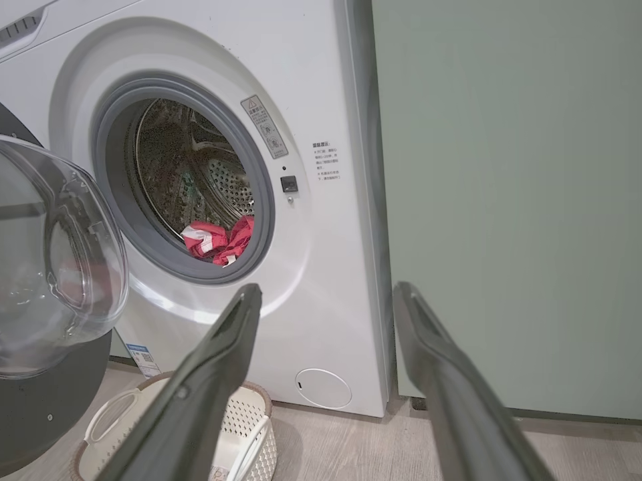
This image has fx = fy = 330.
I'd like to know the distance between the point at [593, 116] and the point at [404, 294].
A) 0.395 metres
B) 0.195 metres
A)

Of the two, the point at [137, 58] and the point at [593, 116], which one is farther back?
A) the point at [593, 116]
B) the point at [137, 58]
B)

What is the distance between the camera and the point at [521, 162]?
A) 0.387 metres
B) 0.852 metres
C) 0.261 metres
D) 0.574 metres
A)

Please identify which of the point at [576, 272] and the point at [193, 327] is nearest the camera.
A) the point at [193, 327]
B) the point at [576, 272]
B)

How far off is the point at [451, 159] from the point at [193, 327]?
A) 1.166 metres
B) 0.574 metres
B)

Distance from camera to the point at [451, 159]: does it exceed 0.7 metres?
A) No
B) Yes
A)

Report the depth value at the point at [404, 294].
A) 0.101 metres
B) 0.177 metres
A)

